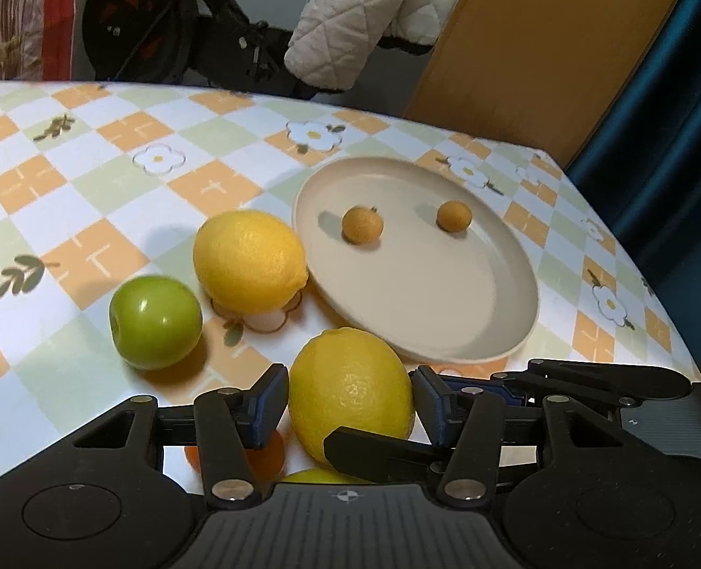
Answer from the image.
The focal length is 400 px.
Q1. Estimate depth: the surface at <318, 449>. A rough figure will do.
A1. 6 inches from the camera.

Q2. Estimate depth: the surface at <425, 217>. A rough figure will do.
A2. 13 inches from the camera.

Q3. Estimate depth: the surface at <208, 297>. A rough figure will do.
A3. 9 inches from the camera.

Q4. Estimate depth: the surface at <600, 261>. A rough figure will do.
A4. 16 inches from the camera.

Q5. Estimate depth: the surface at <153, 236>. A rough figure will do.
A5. 9 inches from the camera.

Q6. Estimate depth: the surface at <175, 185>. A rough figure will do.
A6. 10 inches from the camera.

